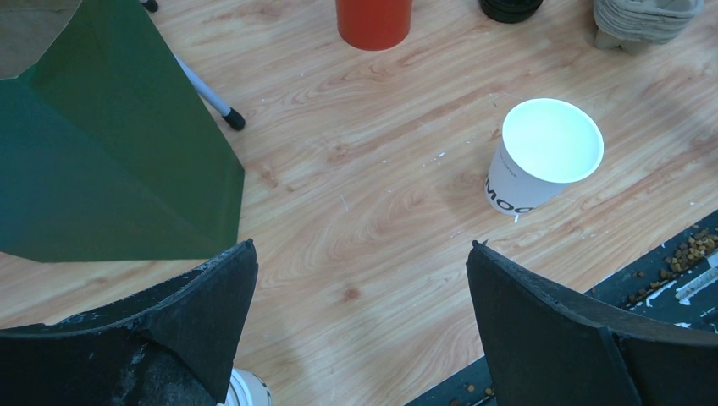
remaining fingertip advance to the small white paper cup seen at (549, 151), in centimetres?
16.1
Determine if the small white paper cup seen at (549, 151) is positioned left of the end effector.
nope
